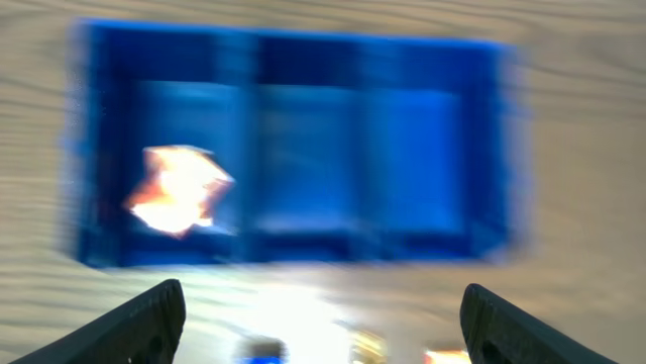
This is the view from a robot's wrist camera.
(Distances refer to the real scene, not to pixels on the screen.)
Prompt: How far are the spot at pixel (429,299) and the spot at pixel (140,255) from each other? No need to be exact.
Response: 247 millimeters

Prompt: distance from camera to the spot at pixel (92,104)? No need to be exact.
Response: 210 millimeters

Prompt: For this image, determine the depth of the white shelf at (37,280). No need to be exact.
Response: not found

